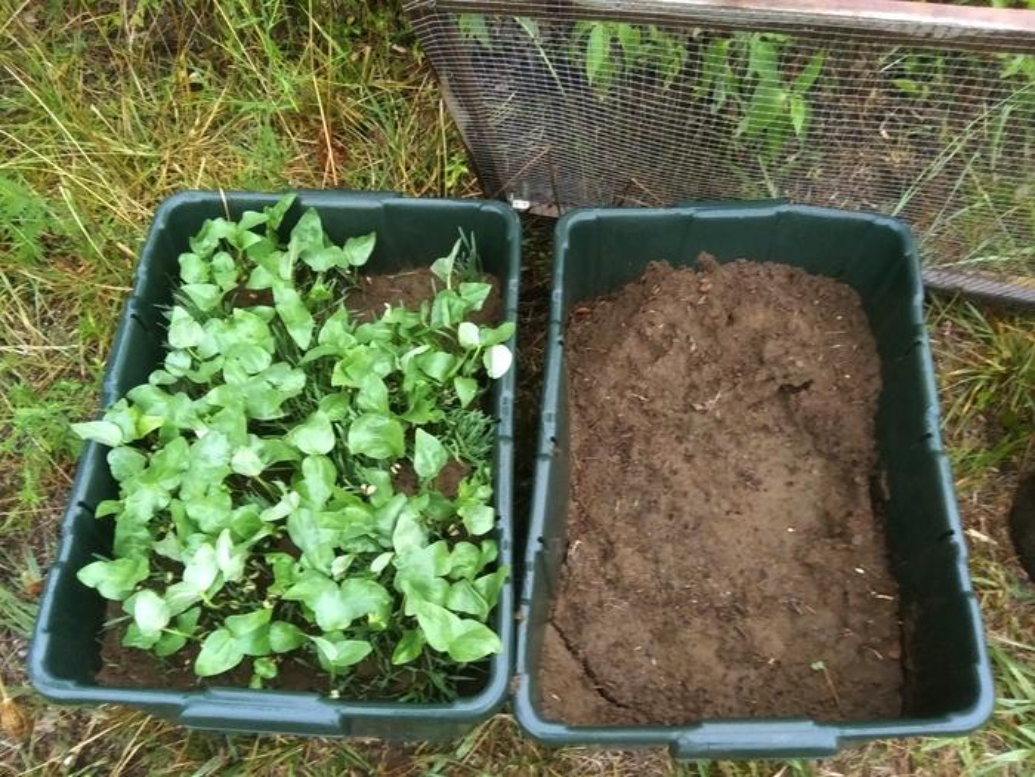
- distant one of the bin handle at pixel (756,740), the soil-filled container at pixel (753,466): The soil-filled container
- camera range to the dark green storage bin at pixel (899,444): 1.54 m
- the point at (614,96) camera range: 1.57 m
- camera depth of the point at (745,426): 1.58 m
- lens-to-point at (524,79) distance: 1.56 m
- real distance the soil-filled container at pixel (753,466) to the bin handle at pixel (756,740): 0.32 m
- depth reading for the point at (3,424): 1.76 m
